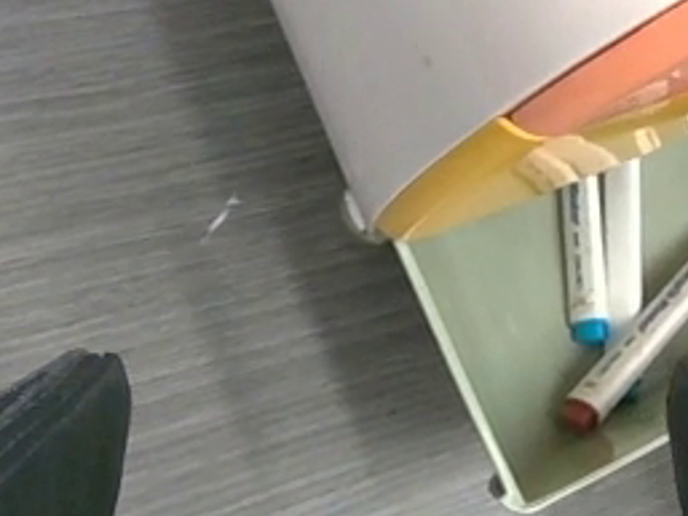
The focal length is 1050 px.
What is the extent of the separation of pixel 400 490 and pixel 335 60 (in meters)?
0.166

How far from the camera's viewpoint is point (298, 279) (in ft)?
1.170

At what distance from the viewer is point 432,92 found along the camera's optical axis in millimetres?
206

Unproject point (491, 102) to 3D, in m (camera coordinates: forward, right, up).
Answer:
(0.192, 0.027, 0.029)

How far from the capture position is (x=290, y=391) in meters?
0.348

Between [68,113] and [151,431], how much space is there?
10.6 cm

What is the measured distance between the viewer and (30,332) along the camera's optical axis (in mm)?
330

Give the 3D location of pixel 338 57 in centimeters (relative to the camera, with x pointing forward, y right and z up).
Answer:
(23.9, -0.1, 4.6)

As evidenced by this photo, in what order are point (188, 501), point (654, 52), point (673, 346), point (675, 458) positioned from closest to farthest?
point (675, 458) < point (654, 52) < point (188, 501) < point (673, 346)

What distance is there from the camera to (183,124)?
0.357 m

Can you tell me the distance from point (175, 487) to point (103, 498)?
0.197 m

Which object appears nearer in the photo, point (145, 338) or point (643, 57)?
point (643, 57)

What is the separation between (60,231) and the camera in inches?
13.34

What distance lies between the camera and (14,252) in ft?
1.095

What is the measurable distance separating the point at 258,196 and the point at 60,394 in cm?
23.4

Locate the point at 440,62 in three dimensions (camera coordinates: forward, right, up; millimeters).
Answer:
(201, 19, 37)

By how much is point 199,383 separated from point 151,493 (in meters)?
0.037

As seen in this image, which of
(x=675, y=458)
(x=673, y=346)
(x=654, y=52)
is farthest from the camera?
(x=673, y=346)

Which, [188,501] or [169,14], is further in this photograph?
[169,14]

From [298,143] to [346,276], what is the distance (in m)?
0.049

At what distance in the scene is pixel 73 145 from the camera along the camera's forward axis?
346 millimetres

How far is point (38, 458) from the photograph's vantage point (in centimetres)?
11.5

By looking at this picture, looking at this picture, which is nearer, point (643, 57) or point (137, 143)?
point (643, 57)
